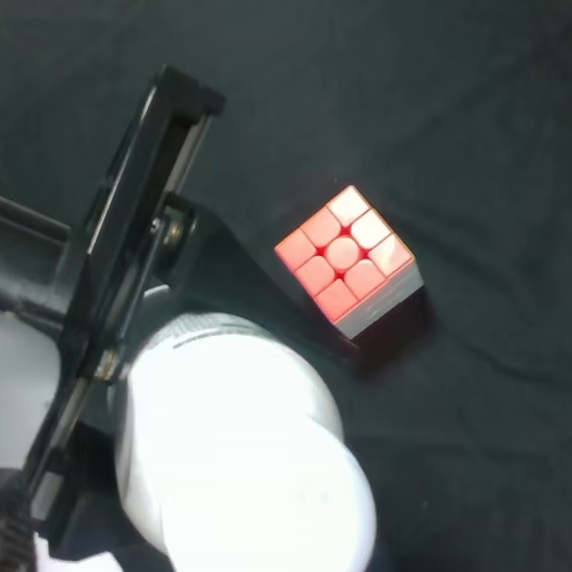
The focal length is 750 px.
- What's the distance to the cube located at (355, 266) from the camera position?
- 0.404 metres
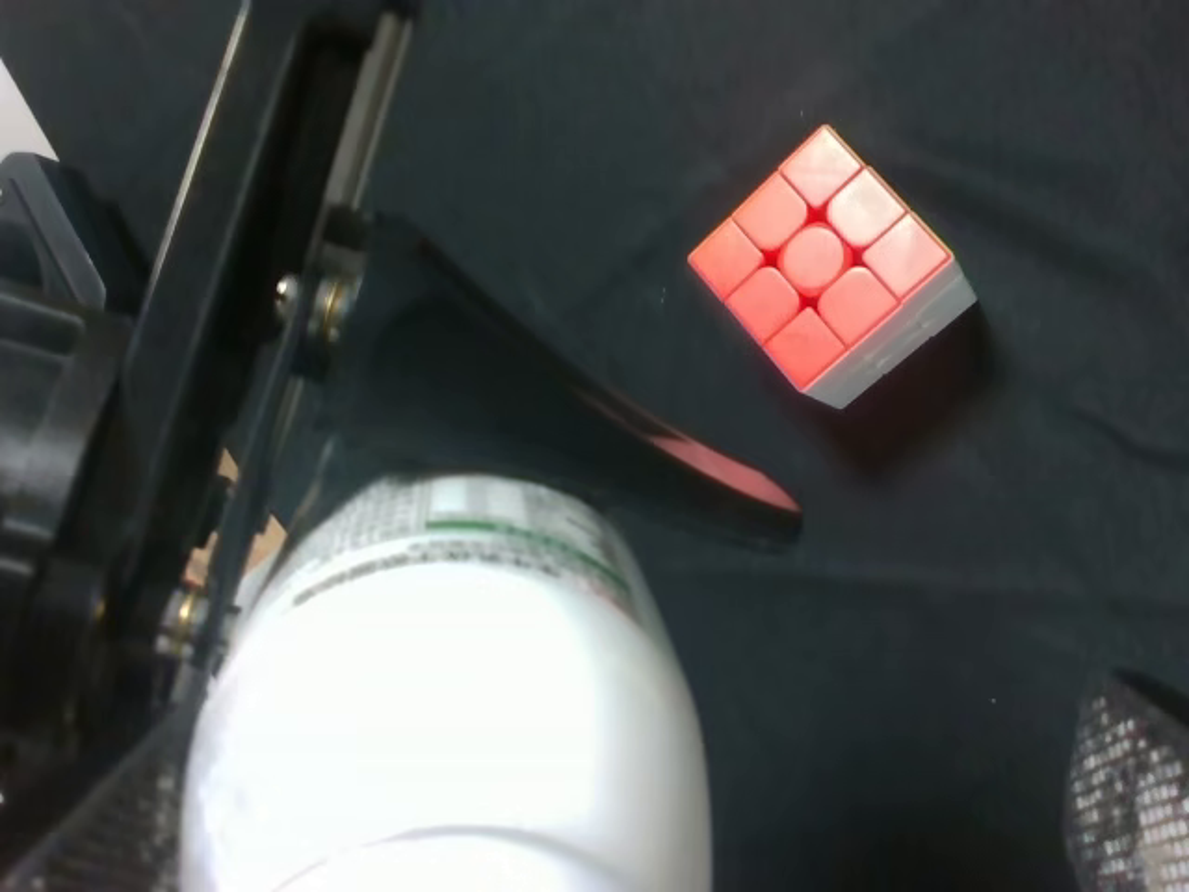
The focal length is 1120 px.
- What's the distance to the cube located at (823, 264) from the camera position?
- 0.325 metres
